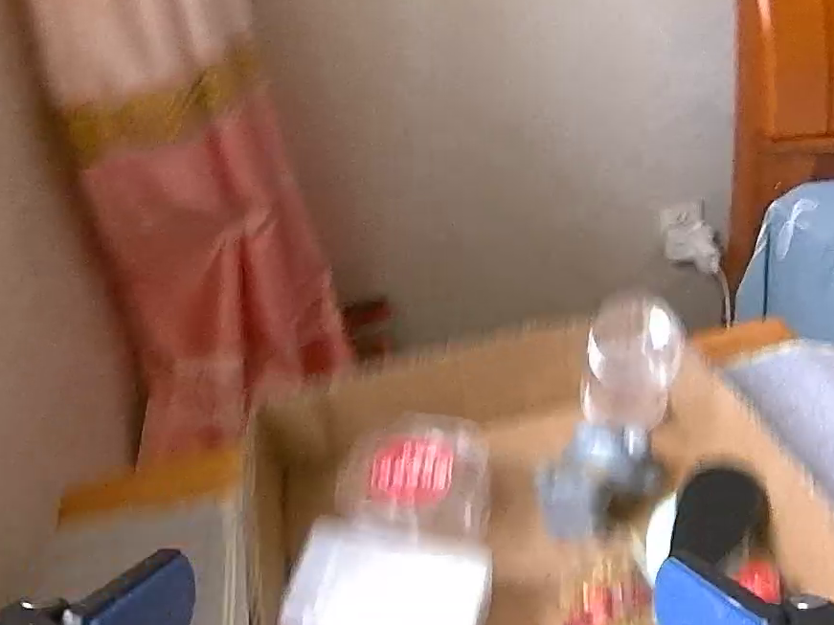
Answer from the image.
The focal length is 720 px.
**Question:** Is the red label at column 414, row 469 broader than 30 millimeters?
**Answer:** yes

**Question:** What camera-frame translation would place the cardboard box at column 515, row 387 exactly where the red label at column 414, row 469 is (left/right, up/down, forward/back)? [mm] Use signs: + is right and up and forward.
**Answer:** [-60, -42, -69]

